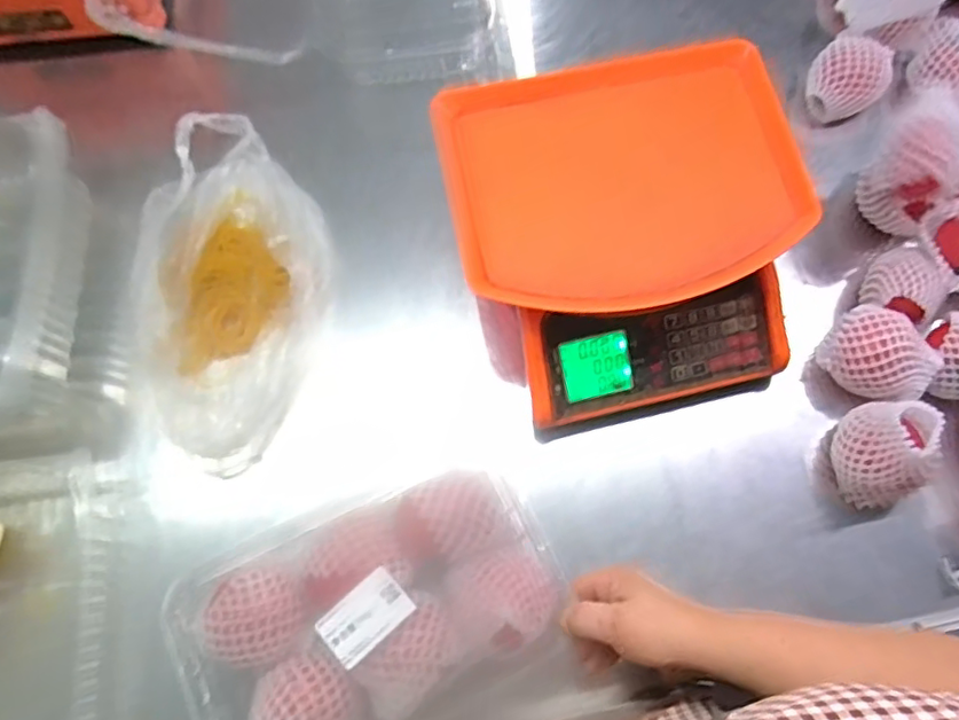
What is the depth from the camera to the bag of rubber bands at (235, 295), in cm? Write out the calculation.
Edges: (256, 130), (202, 467)
Physical size across the view ~ 31.0 cm
Size in pixels = sqrt((256 - 202)**2 + (467 - 130)**2) = 341 px
Focal length ~ 660 px
Depth = focal length * physical size / size in pixels = 660 * 31.0 / 341 = 60.0 cm
